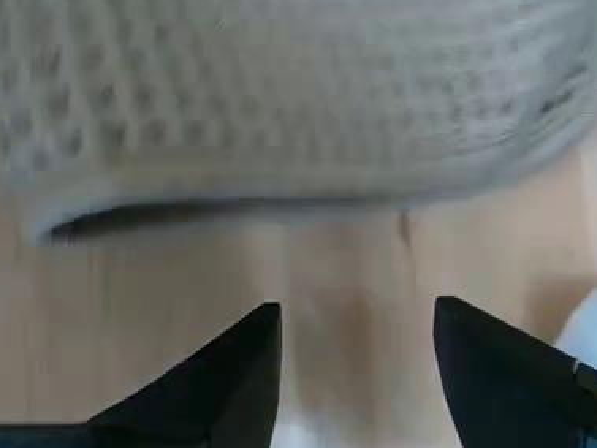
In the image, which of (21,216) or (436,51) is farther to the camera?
(436,51)

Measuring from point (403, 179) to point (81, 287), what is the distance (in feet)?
0.256

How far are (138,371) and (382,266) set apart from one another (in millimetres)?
60

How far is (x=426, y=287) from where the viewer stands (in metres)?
0.126

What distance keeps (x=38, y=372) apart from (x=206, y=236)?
44 mm

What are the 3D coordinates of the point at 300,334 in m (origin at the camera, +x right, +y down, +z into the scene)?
(0.001, 0.026, 0.119)

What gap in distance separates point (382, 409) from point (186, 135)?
7.8 cm

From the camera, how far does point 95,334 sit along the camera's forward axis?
110 mm

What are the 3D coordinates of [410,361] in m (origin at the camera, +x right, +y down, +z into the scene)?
(0.028, 0.034, 0.123)

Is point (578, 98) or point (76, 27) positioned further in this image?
point (578, 98)

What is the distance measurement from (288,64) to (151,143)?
0.125ft

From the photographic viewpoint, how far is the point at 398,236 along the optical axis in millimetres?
126

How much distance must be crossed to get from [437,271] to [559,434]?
6.8 cm

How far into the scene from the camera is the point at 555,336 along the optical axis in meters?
0.132

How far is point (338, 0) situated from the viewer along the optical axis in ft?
0.421

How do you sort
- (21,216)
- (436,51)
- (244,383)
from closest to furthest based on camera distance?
(244,383)
(21,216)
(436,51)

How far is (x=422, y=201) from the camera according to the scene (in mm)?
128

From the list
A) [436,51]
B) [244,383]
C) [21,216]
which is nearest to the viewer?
[244,383]

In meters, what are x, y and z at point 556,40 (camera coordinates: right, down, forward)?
(0.072, -0.051, 0.141)

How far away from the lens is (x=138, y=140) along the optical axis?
4.40 inches

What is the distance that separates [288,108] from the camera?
4.85 inches

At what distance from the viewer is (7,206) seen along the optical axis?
0.109 metres

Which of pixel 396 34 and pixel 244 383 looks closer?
pixel 244 383
